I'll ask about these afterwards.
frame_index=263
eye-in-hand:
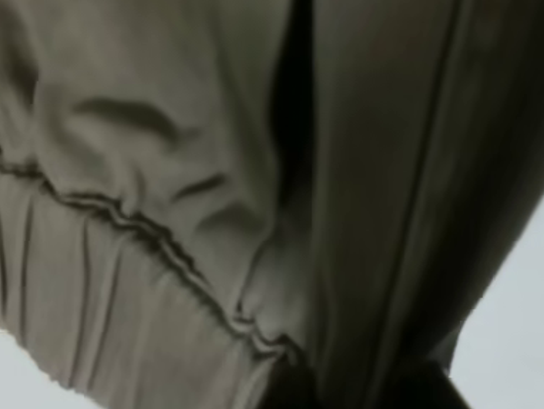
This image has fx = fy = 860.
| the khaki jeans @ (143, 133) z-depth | 23.0cm. |
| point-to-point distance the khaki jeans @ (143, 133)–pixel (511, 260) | 10.2cm. |
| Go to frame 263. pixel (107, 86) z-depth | 22.8cm. |
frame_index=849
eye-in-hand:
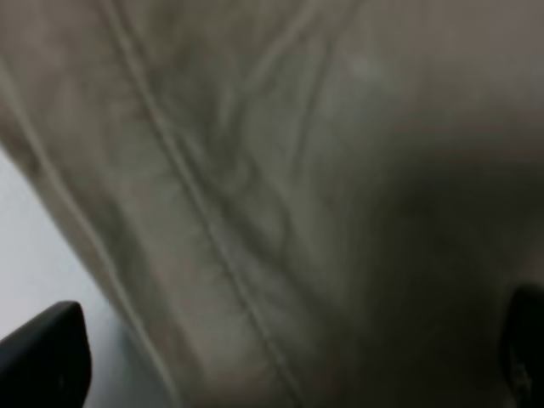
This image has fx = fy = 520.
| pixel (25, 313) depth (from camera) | 13.1cm. |
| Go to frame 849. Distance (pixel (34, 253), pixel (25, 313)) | 1.5cm. |
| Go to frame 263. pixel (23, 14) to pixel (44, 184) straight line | 4.5cm. |
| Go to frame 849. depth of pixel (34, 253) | 13.3cm. |
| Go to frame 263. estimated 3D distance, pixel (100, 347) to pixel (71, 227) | 3.6cm. |
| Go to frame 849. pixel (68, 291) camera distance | 13.4cm. |
